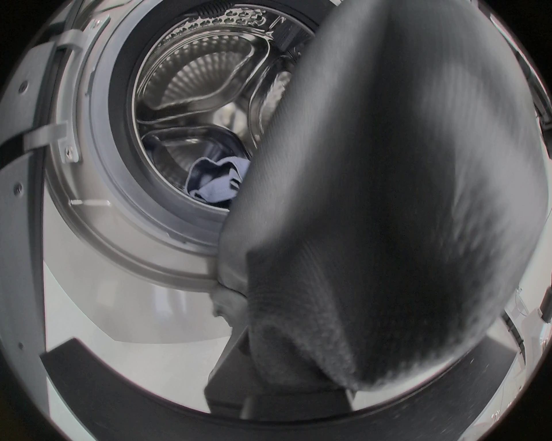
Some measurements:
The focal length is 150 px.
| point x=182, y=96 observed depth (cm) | 24.6 |
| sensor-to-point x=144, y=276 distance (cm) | 12.5 |
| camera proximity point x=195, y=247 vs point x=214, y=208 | point x=195, y=247 |
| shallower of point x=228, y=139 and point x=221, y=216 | point x=221, y=216 |
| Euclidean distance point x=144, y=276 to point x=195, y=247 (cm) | 7.3 |
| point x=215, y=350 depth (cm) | 26.7 |
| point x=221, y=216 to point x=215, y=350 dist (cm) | 32.8 |
